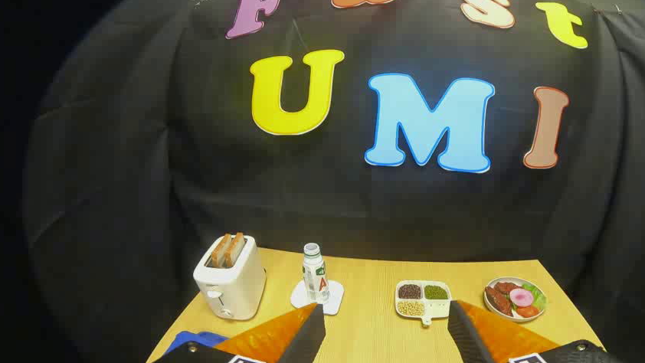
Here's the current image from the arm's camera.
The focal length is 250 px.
Query: depth of point x=357, y=249
Use cm. Reply in plain English.
Result: From where the picture was taken, point x=357, y=249 is about 76.4 centimetres away.
Query: Say the depth of point x=182, y=219. Use cm. Reply in plain English.
Result: Point x=182, y=219 lies at roughly 90.0 centimetres from the camera.
Query: Quick one: depth of point x=330, y=256 (cm)? Reply in plain English.
Result: Point x=330, y=256 has a depth from the camera of 79.7 centimetres.
